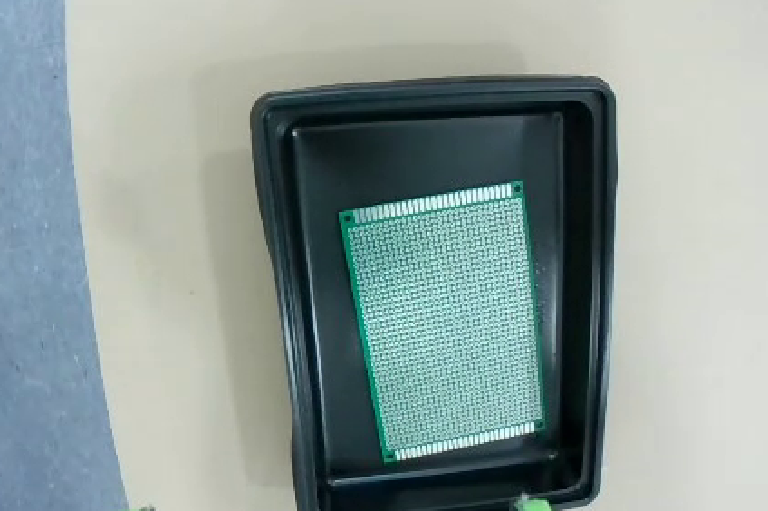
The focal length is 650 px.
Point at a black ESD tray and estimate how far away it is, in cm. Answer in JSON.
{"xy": [337, 147], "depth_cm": 25.7}
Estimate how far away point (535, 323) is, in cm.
28.5
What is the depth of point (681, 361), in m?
0.30
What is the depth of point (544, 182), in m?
0.27
